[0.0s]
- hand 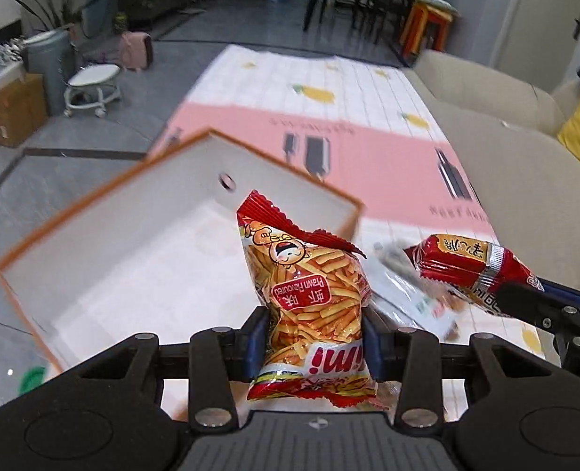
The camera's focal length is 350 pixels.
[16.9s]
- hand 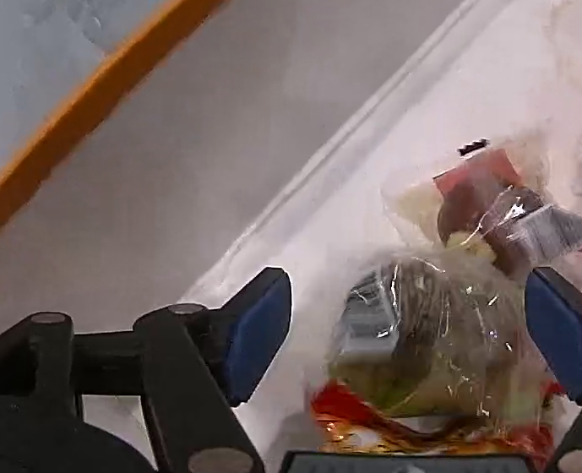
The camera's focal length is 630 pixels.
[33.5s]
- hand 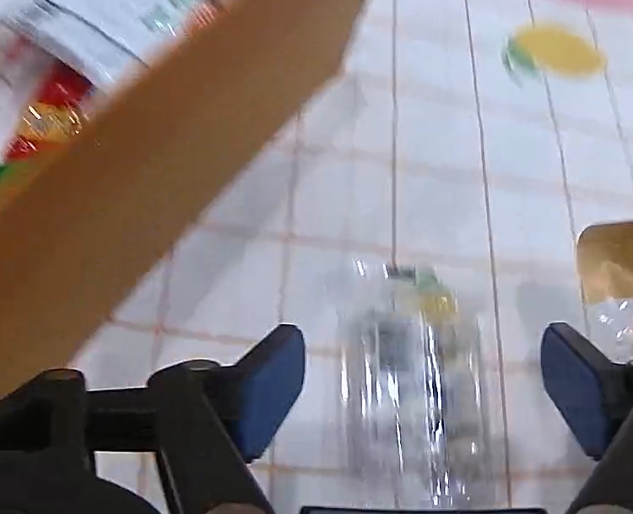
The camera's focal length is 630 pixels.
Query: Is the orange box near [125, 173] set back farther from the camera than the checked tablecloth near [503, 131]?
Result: no
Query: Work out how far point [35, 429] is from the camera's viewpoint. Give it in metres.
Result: 0.089
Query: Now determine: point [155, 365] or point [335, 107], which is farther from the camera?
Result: point [335, 107]
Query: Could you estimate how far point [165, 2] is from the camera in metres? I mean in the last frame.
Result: 0.239
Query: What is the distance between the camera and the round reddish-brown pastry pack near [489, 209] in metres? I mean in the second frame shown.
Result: 0.177
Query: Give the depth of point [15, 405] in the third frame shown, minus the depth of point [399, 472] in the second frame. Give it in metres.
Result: 0.025
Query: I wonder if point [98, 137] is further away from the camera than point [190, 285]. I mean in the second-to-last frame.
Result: no
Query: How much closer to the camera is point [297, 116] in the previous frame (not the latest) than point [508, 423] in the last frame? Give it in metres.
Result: 0.043
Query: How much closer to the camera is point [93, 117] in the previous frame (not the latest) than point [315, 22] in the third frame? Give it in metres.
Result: 0.101
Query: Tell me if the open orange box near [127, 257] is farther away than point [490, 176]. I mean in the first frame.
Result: no
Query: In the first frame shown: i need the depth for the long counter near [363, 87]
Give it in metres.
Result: 0.870
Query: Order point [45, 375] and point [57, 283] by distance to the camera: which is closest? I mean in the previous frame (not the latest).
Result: point [45, 375]
